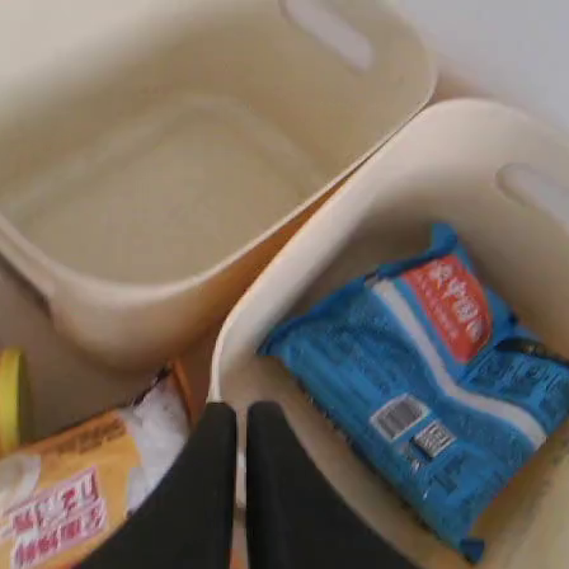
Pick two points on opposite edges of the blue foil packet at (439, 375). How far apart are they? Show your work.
Real span ≈ 12.8 cm
Edge pixels: (349, 285), (526, 462)
Apparent span = sqrt((526 - 349)^2 + (462 - 285)^2) = 250 px
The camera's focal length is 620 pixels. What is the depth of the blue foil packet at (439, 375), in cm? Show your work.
Depth = focal length * real span / apparent span = 620 * 12.8 / 250 = 31.7 cm
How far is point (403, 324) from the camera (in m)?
0.35
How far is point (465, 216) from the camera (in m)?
0.38
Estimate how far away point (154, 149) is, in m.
0.45
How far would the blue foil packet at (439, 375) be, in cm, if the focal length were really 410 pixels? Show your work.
Depth = focal length * real span / apparent span = 410 * 12.8 / 250 = 21.0 cm
